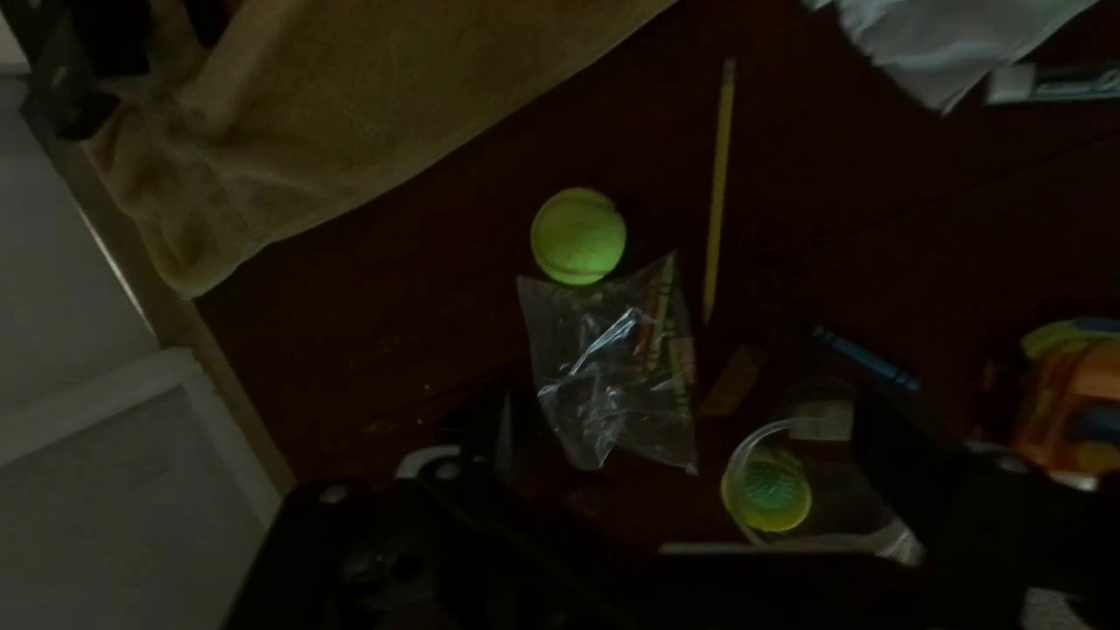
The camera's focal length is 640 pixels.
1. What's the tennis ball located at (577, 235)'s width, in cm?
6.2cm.
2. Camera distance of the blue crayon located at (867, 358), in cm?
41.5cm.
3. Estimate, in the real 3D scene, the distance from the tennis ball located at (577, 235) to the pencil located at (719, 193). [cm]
9.9cm.
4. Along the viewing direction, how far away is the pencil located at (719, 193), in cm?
42.0cm.
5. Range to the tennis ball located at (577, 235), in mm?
404mm.
